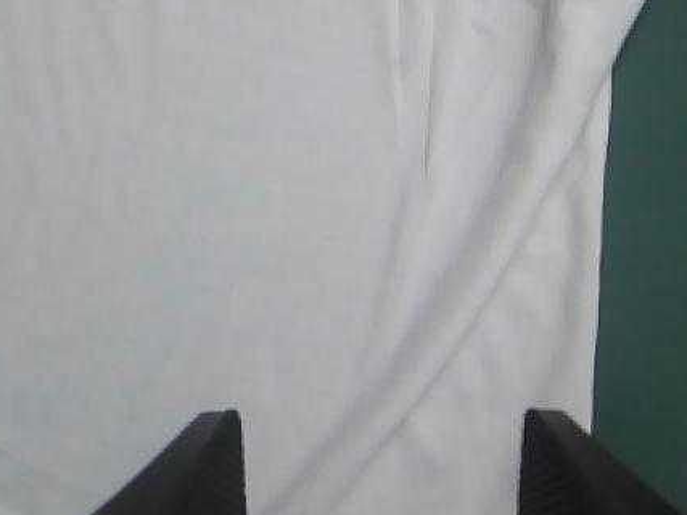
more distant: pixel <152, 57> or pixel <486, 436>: Pixel <152, 57>
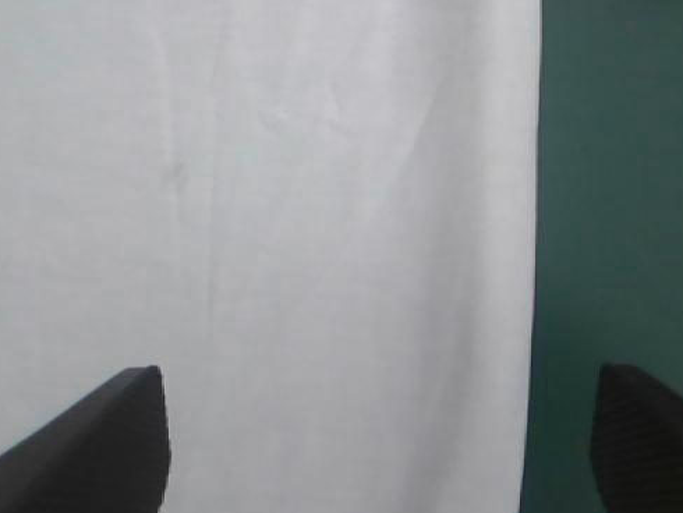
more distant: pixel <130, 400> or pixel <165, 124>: Pixel <165, 124>
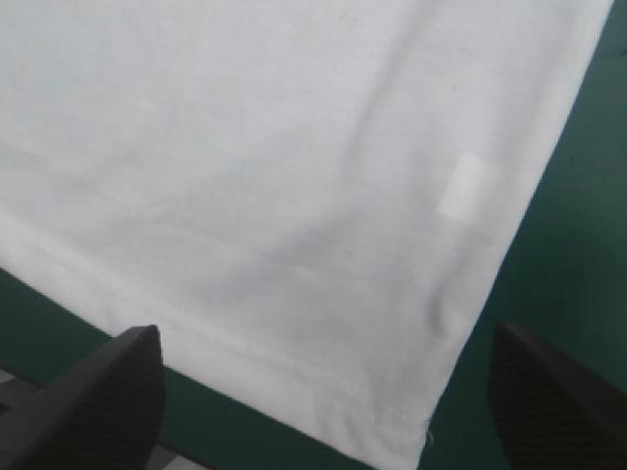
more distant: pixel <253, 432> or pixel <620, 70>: Pixel <253, 432>
